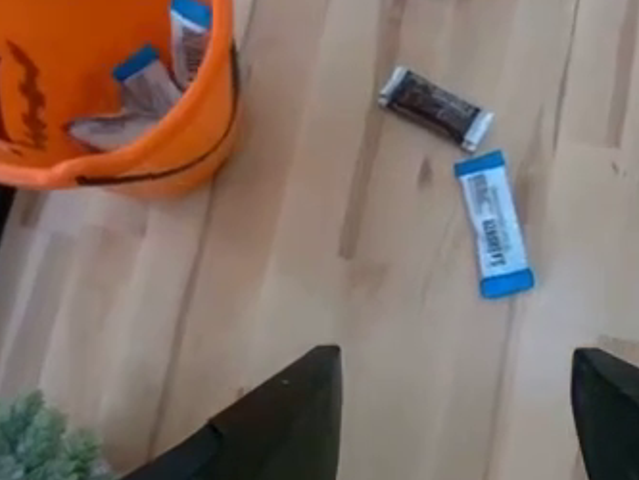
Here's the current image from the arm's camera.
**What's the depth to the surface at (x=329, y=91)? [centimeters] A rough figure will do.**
45 cm.

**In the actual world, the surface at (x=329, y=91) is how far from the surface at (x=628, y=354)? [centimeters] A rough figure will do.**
27 cm.

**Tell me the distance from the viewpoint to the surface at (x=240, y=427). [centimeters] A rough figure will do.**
7 cm.

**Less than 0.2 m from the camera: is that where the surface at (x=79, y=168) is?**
No.

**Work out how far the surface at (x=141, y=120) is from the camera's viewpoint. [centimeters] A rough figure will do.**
41 cm.

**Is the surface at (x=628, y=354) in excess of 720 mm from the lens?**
No.

